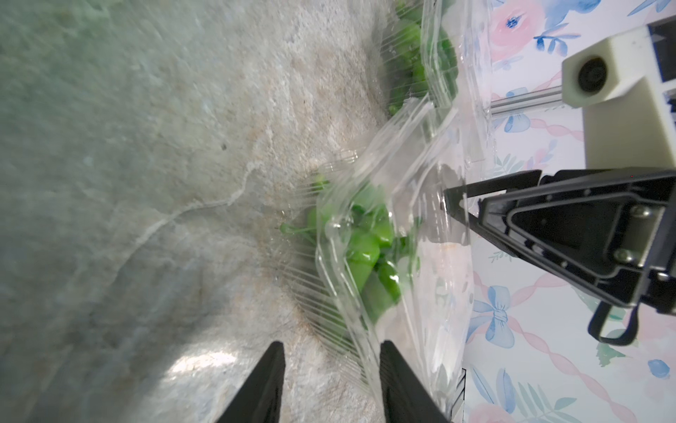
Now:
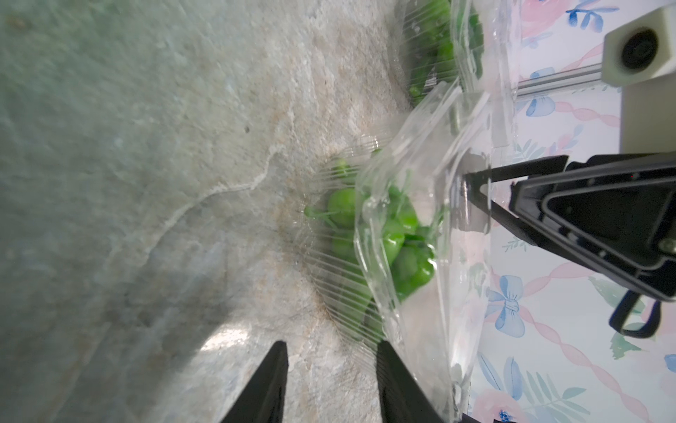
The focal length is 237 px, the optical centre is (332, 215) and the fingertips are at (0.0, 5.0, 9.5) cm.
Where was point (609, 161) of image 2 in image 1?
[566, 178]
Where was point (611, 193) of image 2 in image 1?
[571, 207]
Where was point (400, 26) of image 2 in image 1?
[378, 50]
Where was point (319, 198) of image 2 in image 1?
[299, 213]
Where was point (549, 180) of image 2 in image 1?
[511, 196]
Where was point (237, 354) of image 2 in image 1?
[213, 374]
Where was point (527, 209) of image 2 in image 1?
[494, 224]
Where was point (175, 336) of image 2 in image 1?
[144, 358]
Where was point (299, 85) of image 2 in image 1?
[277, 105]
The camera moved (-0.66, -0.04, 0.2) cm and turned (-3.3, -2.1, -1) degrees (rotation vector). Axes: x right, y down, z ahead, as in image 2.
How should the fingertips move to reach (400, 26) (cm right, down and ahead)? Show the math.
Match in image 1: (378, 50)
Lens distortion: small
Without the rotation = (378, 50) rotated by (3.3, 2.1, 1) degrees = (392, 28)
Disparity in x = 392 - 400 = -8 px, too small to triangulate
Depth ~ 20.0 cm
Right of the camera ~ 5.8 cm
Down from the camera ~ -15.0 cm
From the fingertips = (right, down, depth) - fingertips = (5.8, -15.0, 20.0) - (0.0, 5.0, 9.5) = (5.8, -20.0, 10.5) cm
Between the fingers? no
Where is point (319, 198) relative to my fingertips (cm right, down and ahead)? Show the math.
Match in image 1: (299, 213)
Lens distortion: small
Without the rotation = (299, 213) rotated by (3.3, 2.1, 1) degrees = (308, 199)
Disparity in x = 308 - 319 = -11 px
Pixels from centre = 308 - 332 = -24 px
Depth = (focal length * move right - pixels from centre * move ahead) / disparity = (237 * (-0.66) - (-24) * 0.2) / (-11) = (-156.42 - (-4.8)) / (-11) = -151.62 / (-11) = 13.8 cm
Right of the camera = (x - centre x) * depth / focal length = (319 - 332) * 13.8 / 237 = -0.8 cm
Down from the camera = (y - centre y) * depth / focal length = (198 - 215) * 13.8 / 237 = -1.0 cm
From the fingertips = (right, down, depth) - fingertips = (-0.8, -1.0, 13.8) - (0.0, 5.0, 9.5) = (-0.8, -6.0, 4.3) cm
Between the fingers? no
